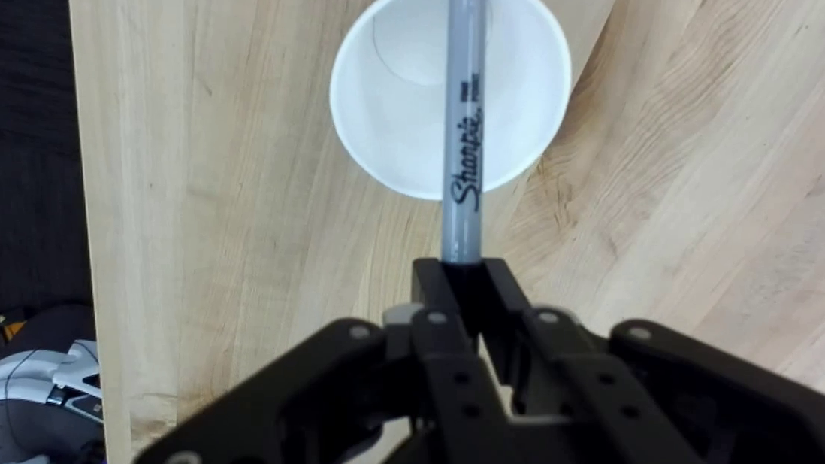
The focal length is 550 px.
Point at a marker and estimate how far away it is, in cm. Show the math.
Pixel: (457, 176)
Endpoints: (445, 115), (483, 116)
Size in the image = sqrt((483 - 445)^2 + (116 - 115)^2) = 38 px
Physical size: about 1.1 cm
Distance = focal length * physical size / size in the image = 550 * 1.1 / 38 = 15.9 cm
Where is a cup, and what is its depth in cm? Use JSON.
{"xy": [380, 147], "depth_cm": 23.8}
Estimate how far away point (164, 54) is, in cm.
31.1
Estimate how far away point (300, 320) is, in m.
0.432
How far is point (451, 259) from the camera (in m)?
0.163
